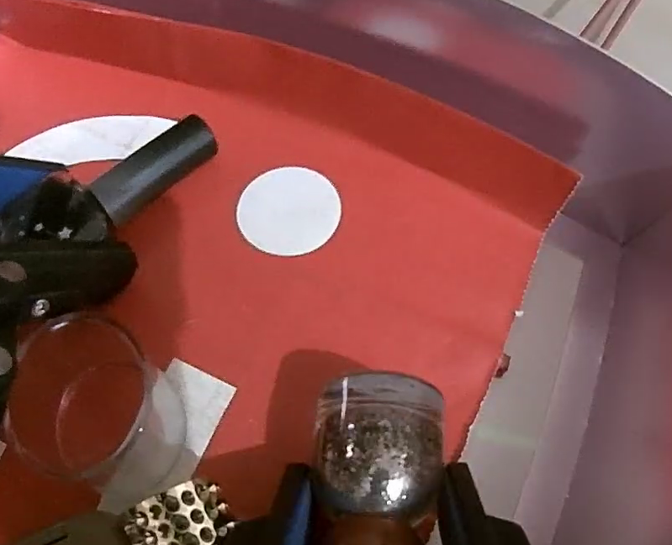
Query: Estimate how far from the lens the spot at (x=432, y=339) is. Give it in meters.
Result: 0.143 meters or so.
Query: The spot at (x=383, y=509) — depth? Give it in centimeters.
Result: The camera is 9.8 centimeters from the spot at (x=383, y=509).
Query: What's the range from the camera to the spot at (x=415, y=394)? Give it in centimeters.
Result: Somewhere near 11.0 centimeters.
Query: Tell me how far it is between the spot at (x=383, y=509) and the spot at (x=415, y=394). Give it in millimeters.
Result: The distance is about 26 millimeters.
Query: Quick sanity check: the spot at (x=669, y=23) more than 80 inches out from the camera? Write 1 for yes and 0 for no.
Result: 0
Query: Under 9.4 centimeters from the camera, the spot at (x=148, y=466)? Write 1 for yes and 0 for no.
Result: 0
